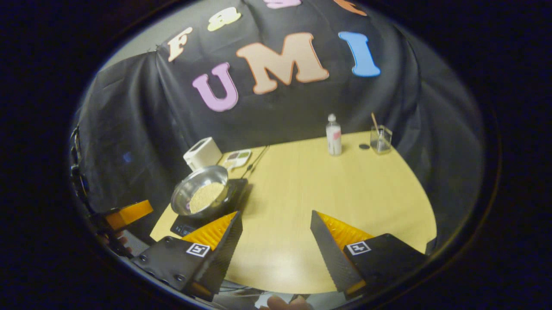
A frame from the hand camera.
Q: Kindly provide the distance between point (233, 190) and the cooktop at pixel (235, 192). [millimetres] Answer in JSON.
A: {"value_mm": 14}
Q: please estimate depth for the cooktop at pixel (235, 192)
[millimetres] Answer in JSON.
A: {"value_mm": 464}
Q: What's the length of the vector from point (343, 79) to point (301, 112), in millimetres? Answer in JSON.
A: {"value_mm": 285}
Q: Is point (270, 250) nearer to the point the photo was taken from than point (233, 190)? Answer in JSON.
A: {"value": true}
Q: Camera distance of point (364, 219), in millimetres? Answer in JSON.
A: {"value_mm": 296}
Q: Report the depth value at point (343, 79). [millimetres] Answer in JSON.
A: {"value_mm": 484}
